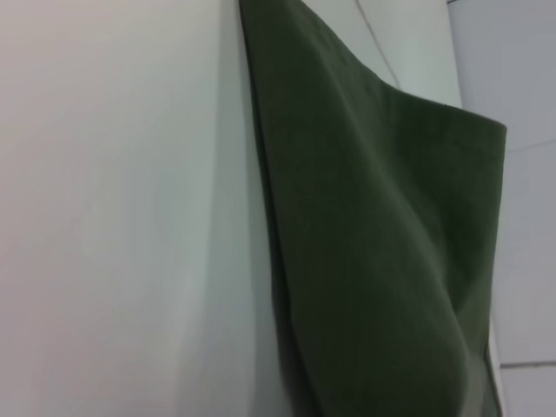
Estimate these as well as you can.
**Question:** Please tell me the depth of point <136, 339> as seen from the camera.
a: 5.4 inches b: 8.5 inches c: 13.3 inches
**Answer:** a

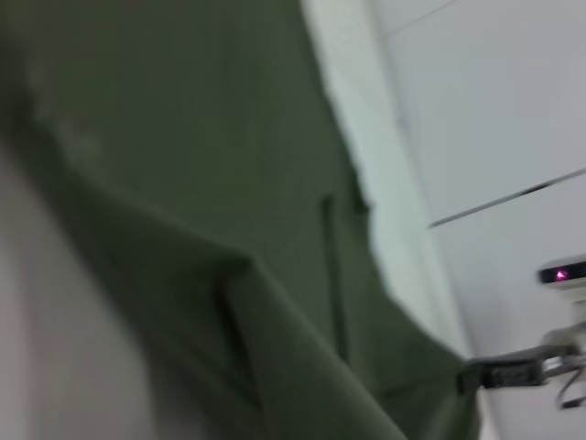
**Question:** Please tell me the depth of point <504, 57> as seen from the camera.
a: 18.6 inches b: 38.0 inches c: 9.1 inches d: 4.4 inches
**Answer:** b

